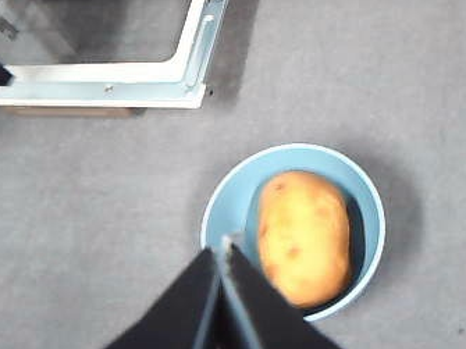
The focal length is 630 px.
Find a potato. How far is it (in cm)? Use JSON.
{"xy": [302, 217], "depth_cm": 40.0}
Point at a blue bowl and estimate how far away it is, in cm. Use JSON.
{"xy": [231, 212], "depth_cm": 45.1}
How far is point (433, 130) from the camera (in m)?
0.461
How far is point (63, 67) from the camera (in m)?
0.562
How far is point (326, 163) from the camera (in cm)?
43.6
